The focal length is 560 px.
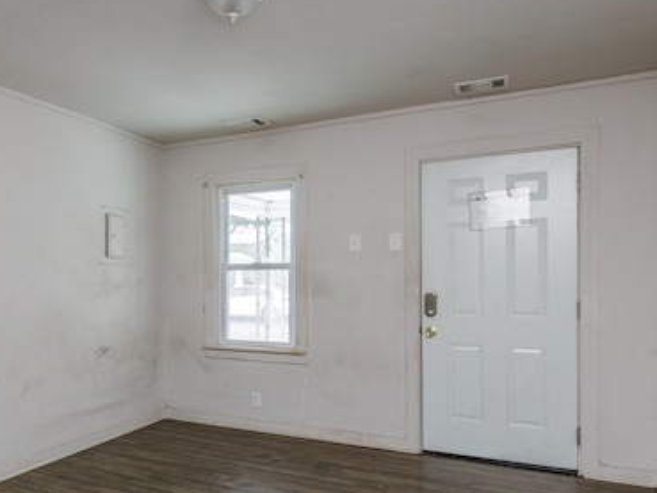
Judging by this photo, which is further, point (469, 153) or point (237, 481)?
point (469, 153)

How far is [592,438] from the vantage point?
11.9 ft

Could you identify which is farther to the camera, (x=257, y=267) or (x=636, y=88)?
(x=257, y=267)

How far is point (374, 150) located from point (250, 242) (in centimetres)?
127

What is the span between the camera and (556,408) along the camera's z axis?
3.71m

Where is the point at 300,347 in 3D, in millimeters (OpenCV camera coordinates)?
(-234, 798, 4353)

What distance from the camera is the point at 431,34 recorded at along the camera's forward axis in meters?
2.88

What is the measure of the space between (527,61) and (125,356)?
3.47m

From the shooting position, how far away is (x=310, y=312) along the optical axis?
4.33 metres

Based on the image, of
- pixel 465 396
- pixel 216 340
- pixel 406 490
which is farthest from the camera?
pixel 216 340

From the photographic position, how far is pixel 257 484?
10.7 ft

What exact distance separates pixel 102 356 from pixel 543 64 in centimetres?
353

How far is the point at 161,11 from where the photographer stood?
2.47 metres

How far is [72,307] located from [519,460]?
3211mm

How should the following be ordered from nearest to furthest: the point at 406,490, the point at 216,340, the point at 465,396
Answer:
the point at 406,490 < the point at 465,396 < the point at 216,340

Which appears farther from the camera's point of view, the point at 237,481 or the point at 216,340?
the point at 216,340

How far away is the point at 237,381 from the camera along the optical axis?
14.8ft

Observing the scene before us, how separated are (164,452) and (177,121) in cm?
244

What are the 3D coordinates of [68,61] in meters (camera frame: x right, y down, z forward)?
(-1.43, -1.02, 2.97)

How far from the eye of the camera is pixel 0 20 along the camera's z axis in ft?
8.12

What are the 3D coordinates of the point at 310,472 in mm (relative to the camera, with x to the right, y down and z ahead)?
(-121, 1446, 3526)

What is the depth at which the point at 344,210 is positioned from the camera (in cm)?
427

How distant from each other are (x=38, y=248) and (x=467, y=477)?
3.12 m
